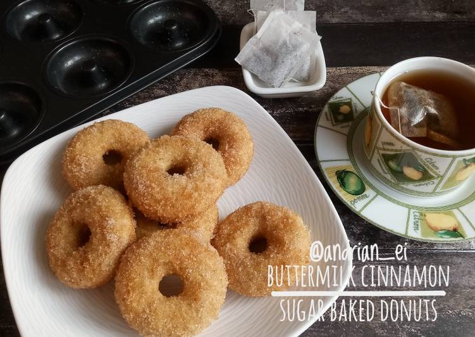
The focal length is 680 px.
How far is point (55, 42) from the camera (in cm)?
62.4
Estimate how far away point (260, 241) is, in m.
0.51
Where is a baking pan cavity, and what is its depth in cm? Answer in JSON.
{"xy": [88, 66], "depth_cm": 60.6}
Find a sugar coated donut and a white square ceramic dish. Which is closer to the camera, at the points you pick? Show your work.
Sugar coated donut: pixel (174, 178), depth ≈ 49.0 cm
White square ceramic dish: pixel (289, 85), depth ≈ 60.1 cm
Compare the depths: 49.0 < 60.1
Closer to the camera: sugar coated donut
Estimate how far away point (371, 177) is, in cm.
53.0
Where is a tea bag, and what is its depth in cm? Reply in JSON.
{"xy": [277, 49], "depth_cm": 60.5}
